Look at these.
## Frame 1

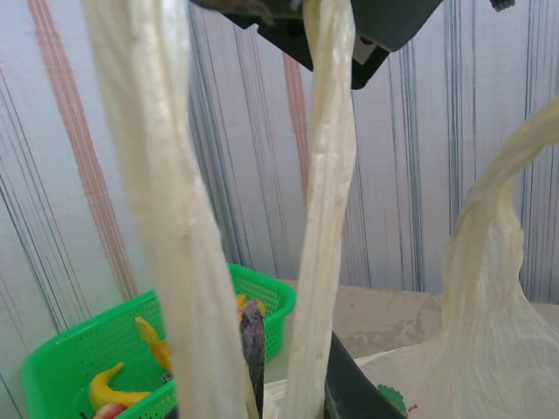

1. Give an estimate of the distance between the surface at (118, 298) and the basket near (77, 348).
Around 11.7 cm.
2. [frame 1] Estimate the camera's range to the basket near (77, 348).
Around 54.9 cm.
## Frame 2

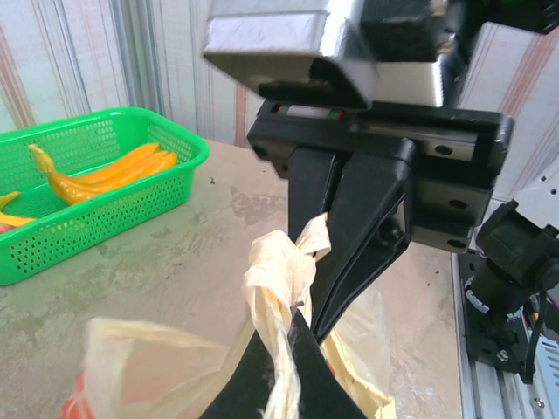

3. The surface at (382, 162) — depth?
Around 11.9 cm.
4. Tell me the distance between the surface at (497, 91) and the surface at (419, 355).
Around 48.1 cm.
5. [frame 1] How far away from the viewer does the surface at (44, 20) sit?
Around 53.9 cm.
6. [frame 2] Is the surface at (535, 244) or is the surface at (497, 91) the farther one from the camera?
The surface at (497, 91).
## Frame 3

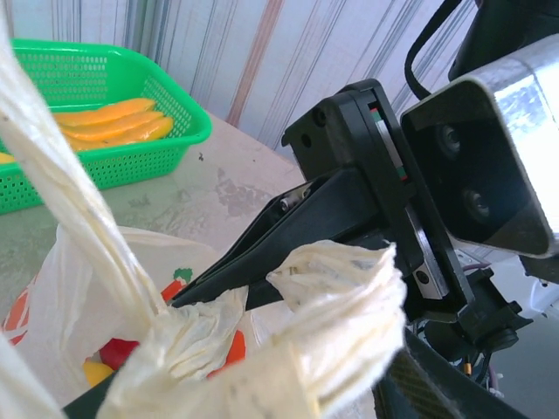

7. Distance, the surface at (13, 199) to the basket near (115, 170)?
Around 11.4 cm.
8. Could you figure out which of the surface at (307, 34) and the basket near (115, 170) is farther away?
The surface at (307, 34).
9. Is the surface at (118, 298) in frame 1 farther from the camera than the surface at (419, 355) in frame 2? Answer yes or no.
Yes.
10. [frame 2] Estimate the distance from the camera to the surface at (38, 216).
Around 52.9 cm.
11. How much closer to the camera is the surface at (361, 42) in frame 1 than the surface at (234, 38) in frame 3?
58.0 cm.
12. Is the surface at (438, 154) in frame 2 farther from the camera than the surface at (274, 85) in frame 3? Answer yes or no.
No.
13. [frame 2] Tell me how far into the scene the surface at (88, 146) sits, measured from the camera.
Around 62.9 cm.
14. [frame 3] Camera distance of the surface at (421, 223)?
Around 13.0 cm.
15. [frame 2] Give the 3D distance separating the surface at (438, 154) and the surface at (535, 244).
Around 32.8 cm.
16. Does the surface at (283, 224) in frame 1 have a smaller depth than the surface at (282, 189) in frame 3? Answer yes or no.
No.
